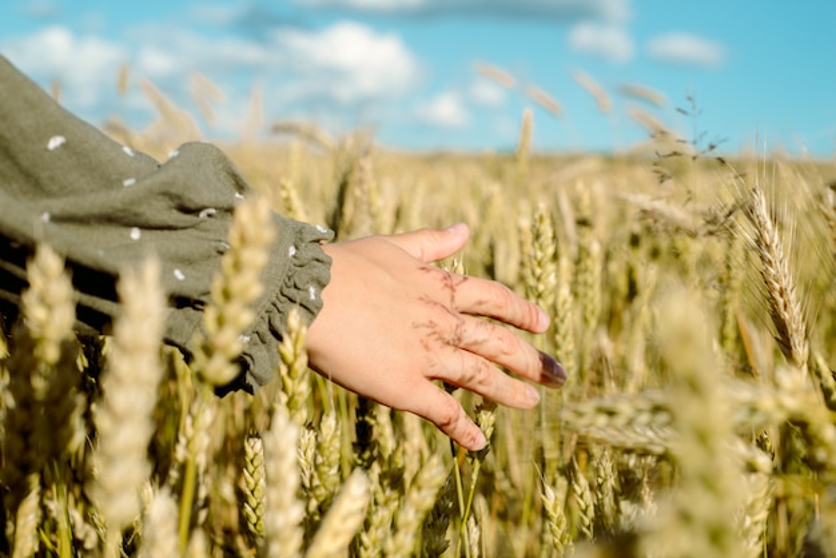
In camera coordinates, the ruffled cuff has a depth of 739 millimetres.
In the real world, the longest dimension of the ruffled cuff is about 115 millimetres.
